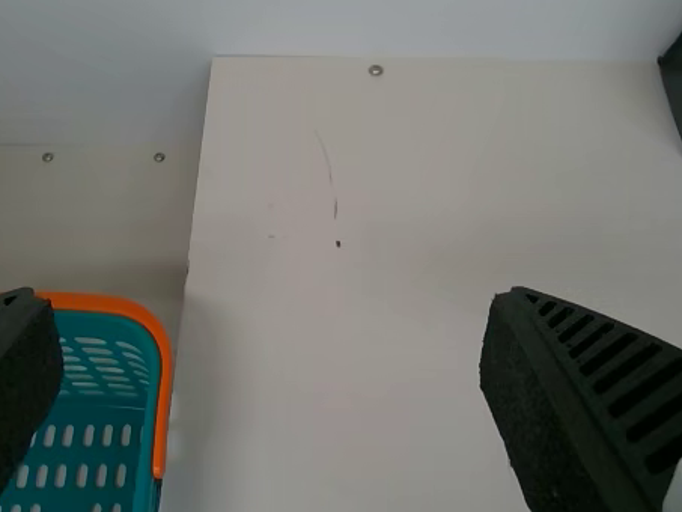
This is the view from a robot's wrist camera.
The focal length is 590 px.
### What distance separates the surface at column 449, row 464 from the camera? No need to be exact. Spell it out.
four hundred twenty-nine millimetres

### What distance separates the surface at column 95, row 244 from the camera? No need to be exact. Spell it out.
six hundred fifty-nine millimetres

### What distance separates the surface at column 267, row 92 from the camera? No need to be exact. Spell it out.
five hundred eighty-five millimetres

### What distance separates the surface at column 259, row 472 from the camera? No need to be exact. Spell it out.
four hundred eighteen millimetres

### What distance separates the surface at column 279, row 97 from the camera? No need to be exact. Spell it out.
five hundred eighty-two millimetres

